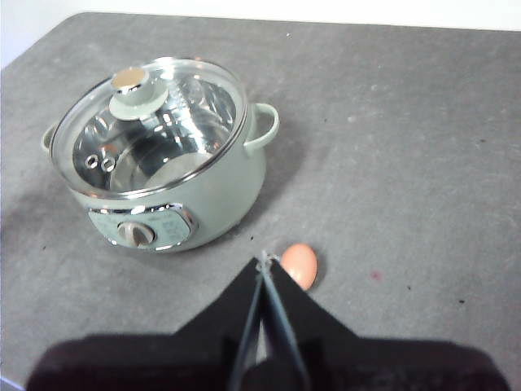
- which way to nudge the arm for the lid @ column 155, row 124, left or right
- left
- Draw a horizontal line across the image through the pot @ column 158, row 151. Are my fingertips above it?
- no
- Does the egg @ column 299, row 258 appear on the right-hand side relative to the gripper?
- yes
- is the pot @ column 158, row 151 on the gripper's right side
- no
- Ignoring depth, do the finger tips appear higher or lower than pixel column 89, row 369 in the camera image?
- higher
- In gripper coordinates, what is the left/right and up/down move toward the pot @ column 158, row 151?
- left: 15.7 cm; down: 6.1 cm
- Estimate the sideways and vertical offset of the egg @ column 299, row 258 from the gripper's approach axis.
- right: 3.5 cm; down: 14.1 cm
